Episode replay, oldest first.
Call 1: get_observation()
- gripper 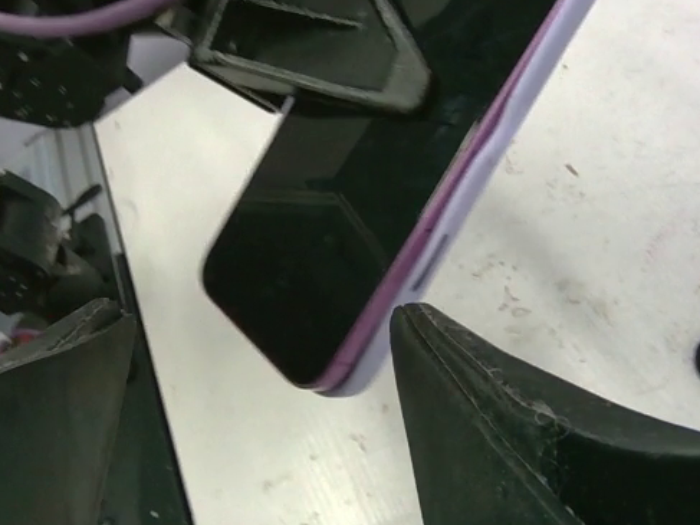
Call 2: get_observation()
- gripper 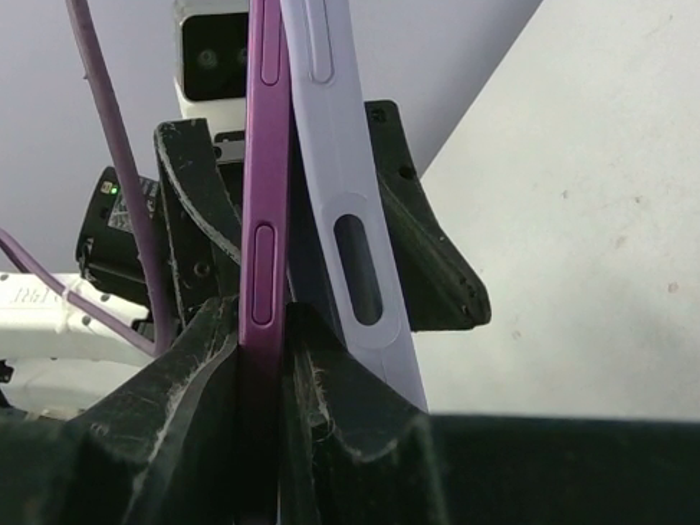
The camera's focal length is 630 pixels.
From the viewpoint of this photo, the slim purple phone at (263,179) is 110 millimeters away.
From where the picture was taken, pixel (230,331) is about 117 millimeters away.
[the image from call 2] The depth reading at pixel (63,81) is 646 millimeters.
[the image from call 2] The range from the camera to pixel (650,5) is 529 millimeters.
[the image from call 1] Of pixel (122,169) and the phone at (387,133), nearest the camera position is the phone at (387,133).
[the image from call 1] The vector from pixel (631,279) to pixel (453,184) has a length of 276 millimeters.
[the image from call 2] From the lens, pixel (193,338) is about 110 millimeters away.
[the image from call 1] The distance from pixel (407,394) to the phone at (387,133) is 78 millimeters.
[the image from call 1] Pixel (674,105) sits 448 millimeters from the camera.
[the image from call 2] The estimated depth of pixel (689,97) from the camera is 456 millimeters.
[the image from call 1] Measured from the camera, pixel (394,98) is 176 millimeters away.
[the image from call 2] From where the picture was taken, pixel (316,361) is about 101 millimeters away.
